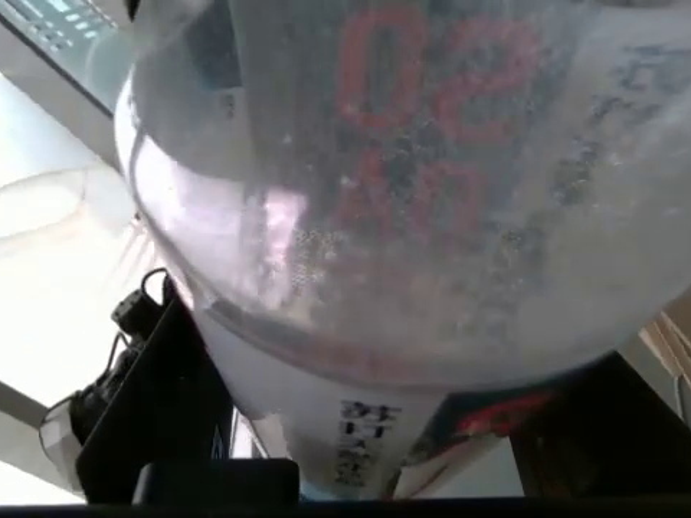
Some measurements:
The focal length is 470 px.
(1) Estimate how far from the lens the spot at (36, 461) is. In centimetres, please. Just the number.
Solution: 122.6
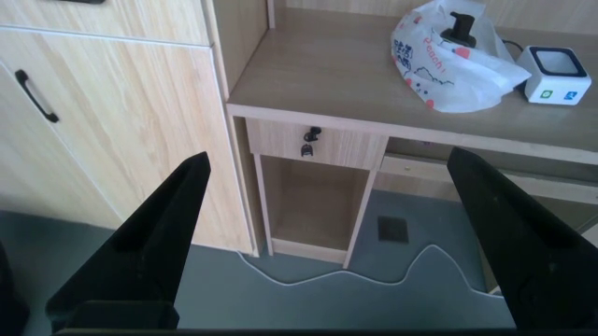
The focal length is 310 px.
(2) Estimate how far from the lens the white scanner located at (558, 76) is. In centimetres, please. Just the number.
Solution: 53.1
